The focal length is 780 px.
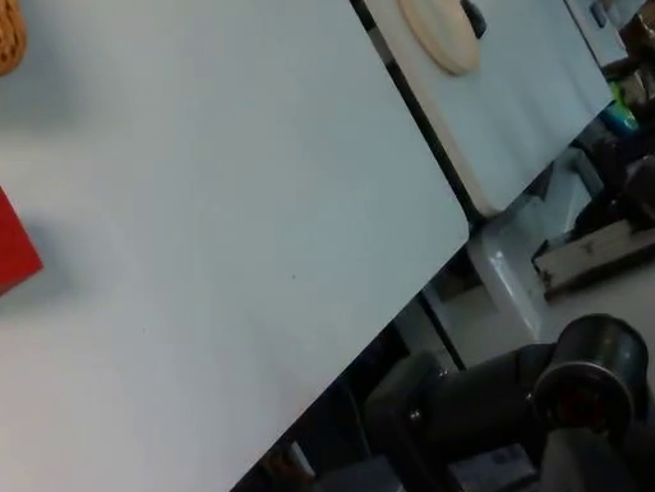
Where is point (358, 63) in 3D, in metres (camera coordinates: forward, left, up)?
(0.908, -0.035, 0.211)

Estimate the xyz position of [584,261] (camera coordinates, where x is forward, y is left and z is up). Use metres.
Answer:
(1.675, -0.545, -0.033)

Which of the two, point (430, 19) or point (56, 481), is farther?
point (430, 19)

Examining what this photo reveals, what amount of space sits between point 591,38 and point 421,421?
1.997 metres

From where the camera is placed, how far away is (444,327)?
1759 mm

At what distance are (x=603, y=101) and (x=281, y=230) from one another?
1.656 metres

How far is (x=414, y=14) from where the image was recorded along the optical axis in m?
1.286

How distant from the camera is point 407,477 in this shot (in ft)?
1.849

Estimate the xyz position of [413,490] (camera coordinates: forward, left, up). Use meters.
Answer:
(0.563, -0.061, -0.175)

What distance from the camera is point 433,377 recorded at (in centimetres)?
61.3

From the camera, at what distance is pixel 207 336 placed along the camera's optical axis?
537 mm

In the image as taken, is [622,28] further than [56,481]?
Yes

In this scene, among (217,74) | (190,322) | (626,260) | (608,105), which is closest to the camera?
(190,322)

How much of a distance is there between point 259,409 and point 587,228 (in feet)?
4.477

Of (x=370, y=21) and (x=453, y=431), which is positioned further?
(x=370, y=21)

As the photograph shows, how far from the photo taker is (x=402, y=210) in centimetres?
83.5

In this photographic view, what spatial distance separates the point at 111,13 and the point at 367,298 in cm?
32.0

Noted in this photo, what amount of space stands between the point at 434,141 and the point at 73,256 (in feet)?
2.836

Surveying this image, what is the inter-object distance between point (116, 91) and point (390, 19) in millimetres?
750

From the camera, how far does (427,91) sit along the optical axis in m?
1.229

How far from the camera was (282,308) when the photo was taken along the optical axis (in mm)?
612

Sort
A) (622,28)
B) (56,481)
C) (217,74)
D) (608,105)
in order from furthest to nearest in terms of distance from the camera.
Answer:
(622,28) > (608,105) > (217,74) > (56,481)

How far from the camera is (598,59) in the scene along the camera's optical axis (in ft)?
7.404
